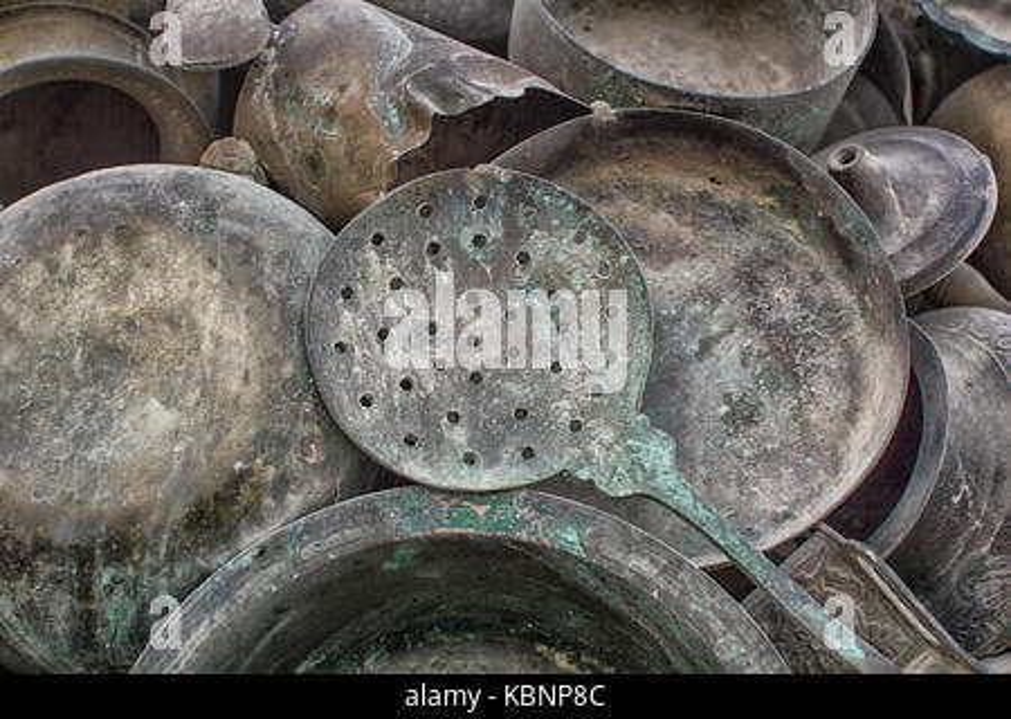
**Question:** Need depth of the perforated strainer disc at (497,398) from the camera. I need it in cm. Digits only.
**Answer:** 42.9

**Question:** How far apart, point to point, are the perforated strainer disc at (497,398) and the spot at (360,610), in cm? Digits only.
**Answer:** 6.5

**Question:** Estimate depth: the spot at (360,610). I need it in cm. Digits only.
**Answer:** 43.1

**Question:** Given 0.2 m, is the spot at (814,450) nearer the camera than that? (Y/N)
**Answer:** N

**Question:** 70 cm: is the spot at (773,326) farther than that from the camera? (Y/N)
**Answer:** N

